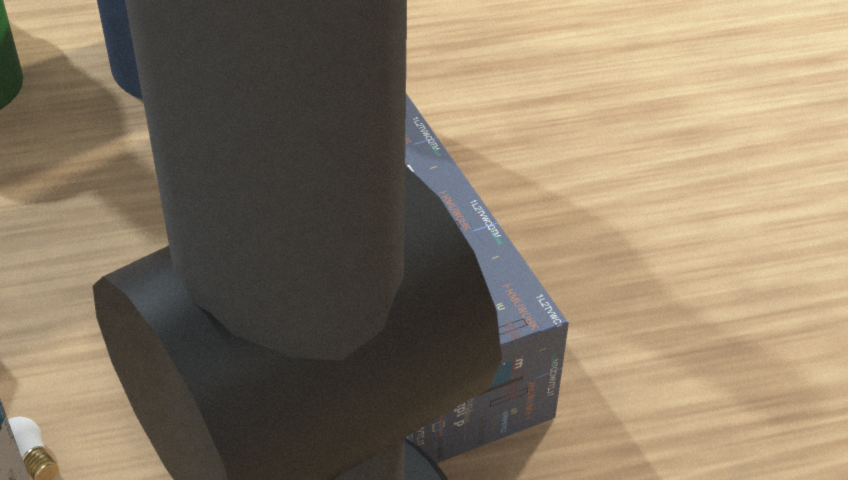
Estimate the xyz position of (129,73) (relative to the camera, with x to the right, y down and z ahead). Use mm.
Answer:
(-167, -95, 740)

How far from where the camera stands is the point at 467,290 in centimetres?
40.6

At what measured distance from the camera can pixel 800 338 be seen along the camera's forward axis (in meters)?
0.63

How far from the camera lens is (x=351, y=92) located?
1.039 ft

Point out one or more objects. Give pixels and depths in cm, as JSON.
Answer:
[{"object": "bulb", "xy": [33, 449], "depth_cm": 56.3}]

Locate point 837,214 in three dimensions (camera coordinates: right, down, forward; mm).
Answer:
(220, -14, 691)

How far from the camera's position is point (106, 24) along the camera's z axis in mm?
727

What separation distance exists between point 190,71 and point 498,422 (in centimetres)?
30.8

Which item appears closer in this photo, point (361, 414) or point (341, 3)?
point (341, 3)

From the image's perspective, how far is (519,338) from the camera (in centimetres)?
54.0

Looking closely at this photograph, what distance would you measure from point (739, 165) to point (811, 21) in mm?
149

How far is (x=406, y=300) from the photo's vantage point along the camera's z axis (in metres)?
0.40

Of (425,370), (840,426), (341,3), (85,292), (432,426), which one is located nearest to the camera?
(341,3)

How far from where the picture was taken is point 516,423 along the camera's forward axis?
584mm

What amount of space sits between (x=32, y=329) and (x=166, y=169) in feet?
1.03

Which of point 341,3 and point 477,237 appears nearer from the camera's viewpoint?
point 341,3

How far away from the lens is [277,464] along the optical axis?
0.38 metres

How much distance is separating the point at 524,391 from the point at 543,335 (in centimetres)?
3.6
